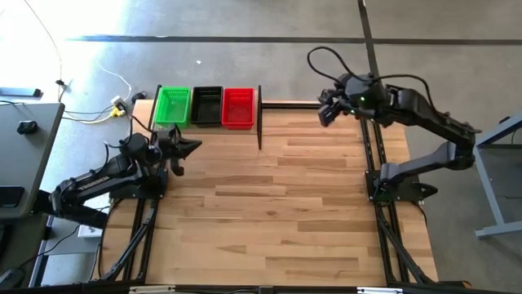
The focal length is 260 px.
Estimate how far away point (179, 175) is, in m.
0.83
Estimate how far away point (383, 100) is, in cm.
58.9
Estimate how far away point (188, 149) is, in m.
0.86
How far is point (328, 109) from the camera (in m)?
0.68
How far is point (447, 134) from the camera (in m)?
0.61
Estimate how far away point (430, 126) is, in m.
0.61
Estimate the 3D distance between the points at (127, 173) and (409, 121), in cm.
80.5
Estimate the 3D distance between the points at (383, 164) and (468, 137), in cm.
33.5
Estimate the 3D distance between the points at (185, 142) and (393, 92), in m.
0.63
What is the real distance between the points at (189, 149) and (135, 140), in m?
0.17
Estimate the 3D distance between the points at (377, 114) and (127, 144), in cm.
68.8
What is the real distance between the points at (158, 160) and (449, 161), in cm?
84.9
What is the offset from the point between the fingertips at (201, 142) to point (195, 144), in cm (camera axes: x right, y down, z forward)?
-1.8, 0.8, -1.4
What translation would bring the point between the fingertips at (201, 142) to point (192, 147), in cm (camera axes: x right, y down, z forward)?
-2.9, 1.6, -1.5
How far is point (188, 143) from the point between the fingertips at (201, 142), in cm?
4.5
